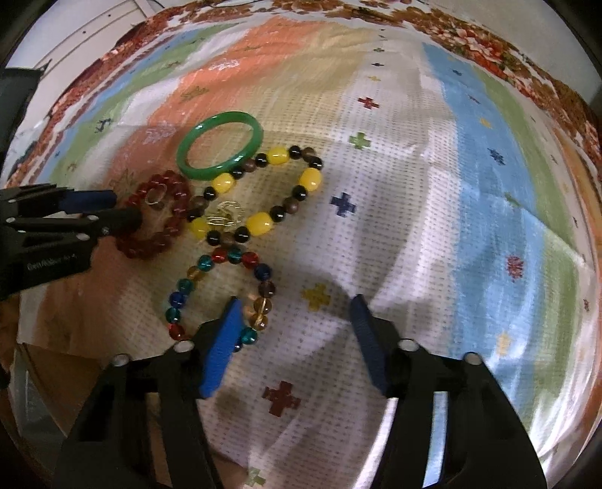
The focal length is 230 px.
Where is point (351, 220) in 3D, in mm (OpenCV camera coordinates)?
(31, -15, 134)

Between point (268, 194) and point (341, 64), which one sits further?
point (341, 64)

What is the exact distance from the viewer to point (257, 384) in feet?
0.340

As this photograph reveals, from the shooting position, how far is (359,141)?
15.6 centimetres

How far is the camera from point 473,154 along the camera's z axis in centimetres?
15.3

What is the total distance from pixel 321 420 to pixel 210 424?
6.2cm

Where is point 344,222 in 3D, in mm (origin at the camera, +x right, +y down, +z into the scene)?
(26, -14, 134)

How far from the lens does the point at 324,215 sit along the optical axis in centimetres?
13.6

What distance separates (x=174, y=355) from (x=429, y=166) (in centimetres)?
19.0

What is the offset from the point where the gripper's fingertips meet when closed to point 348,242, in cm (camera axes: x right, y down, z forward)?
(2.6, -3.9, 0.0)

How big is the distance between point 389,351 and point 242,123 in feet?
0.630

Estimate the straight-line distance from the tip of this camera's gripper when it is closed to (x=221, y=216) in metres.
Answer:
0.076

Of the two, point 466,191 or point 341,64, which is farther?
point 341,64

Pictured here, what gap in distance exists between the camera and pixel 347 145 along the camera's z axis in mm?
155

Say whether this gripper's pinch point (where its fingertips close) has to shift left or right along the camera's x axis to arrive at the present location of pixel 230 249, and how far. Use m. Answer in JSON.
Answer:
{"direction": "left", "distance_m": 0.041}

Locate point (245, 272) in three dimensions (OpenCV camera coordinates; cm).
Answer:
(-3.1, 1.4, 12.7)

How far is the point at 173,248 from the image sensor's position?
0.134m

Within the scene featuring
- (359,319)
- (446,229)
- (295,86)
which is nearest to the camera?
(359,319)

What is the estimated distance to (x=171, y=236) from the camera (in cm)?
13.6

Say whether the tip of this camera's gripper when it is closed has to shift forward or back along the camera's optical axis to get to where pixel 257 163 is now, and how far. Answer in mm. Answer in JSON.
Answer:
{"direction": "forward", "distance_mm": 21}

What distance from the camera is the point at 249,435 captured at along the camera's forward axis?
0.091 m

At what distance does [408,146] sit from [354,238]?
92mm

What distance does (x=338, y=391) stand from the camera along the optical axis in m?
0.099

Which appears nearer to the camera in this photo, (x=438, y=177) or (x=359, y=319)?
(x=359, y=319)

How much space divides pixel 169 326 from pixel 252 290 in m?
0.056

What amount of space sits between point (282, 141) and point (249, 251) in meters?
0.087

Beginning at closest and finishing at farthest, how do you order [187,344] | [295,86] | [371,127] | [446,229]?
[187,344] → [446,229] → [371,127] → [295,86]
